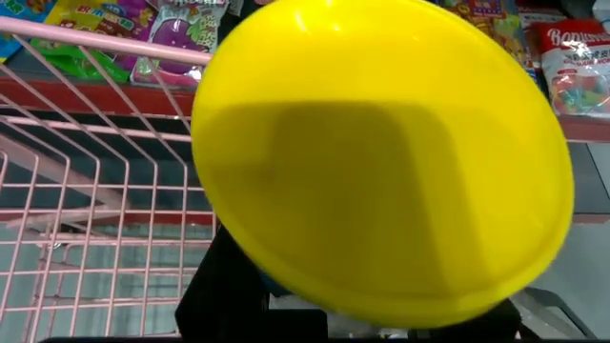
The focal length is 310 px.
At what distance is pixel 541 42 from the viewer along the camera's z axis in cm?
50.5

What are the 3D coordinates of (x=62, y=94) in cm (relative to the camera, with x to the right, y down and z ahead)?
(-28.2, -9.4, 36.6)

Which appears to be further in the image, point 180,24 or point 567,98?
point 567,98

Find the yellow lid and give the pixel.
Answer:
[382,163]

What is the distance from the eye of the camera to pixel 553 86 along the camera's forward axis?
1.622ft

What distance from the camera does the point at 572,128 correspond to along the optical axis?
50.2 cm

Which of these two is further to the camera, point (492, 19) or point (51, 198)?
point (51, 198)

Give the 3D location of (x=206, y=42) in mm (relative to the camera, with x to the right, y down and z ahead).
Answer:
(-118, -161, 382)

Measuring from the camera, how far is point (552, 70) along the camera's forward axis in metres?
0.495

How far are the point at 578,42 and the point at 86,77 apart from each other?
70.6 centimetres

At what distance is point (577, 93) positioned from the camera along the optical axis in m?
0.491

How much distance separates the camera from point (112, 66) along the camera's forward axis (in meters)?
0.363

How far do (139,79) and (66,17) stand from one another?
4.34 inches

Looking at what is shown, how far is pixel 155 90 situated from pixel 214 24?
0.358ft

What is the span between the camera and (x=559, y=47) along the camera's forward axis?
0.492m

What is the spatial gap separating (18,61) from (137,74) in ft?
0.415

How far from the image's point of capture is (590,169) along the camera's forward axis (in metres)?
0.984

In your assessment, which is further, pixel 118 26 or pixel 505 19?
pixel 505 19
